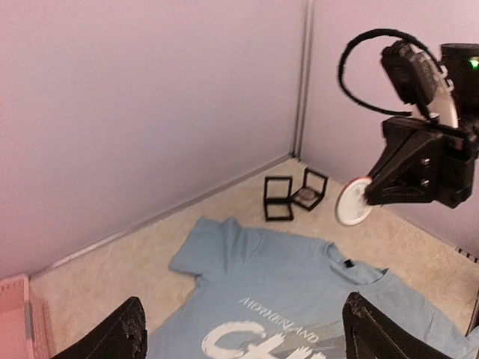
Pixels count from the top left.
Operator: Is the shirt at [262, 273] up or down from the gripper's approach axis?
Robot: Down.
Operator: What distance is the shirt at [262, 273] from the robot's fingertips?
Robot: Roughly 43.0 cm.
